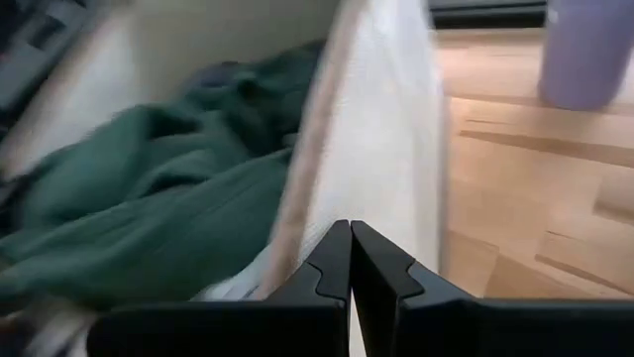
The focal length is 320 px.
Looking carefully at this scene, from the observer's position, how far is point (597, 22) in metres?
0.205

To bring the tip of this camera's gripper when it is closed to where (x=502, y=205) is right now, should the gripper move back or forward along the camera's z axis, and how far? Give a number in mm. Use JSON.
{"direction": "forward", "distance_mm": 155}

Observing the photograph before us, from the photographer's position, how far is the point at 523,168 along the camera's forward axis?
0.271m

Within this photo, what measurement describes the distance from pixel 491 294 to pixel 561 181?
10.5 cm

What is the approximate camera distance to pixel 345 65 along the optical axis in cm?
12.2

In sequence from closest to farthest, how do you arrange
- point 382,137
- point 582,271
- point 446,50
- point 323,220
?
point 323,220, point 382,137, point 582,271, point 446,50

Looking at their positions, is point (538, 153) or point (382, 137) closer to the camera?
point (382, 137)

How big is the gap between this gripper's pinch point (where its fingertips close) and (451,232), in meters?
0.192

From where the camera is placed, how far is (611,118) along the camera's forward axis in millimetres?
259

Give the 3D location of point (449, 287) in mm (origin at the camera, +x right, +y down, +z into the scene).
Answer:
(25, 21, 63)

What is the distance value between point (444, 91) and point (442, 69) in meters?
0.034

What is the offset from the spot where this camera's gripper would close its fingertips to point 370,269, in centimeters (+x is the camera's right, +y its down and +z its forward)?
(0.1, 0.3, -3.3)

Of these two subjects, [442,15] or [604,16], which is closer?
[604,16]

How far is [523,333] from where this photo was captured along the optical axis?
0.114 feet

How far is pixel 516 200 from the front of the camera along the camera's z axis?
0.261 m

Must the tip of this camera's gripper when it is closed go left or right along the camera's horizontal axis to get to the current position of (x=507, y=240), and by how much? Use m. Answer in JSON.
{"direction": "right", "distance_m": 0.134}

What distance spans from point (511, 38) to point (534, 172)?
16.5 centimetres

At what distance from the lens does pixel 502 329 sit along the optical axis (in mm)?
35

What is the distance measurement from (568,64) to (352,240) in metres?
0.256

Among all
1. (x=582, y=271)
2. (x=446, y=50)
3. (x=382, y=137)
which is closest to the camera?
(x=382, y=137)

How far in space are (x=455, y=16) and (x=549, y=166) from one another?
21.6 centimetres

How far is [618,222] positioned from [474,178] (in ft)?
0.330

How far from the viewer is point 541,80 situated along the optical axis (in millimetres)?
287

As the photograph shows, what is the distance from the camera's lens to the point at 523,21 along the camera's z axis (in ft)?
1.115

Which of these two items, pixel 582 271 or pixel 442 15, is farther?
pixel 442 15

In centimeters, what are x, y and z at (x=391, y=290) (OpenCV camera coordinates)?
(1.4, 2.1, 6.3)

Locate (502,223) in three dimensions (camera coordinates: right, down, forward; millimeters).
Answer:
(145, 35, 257)
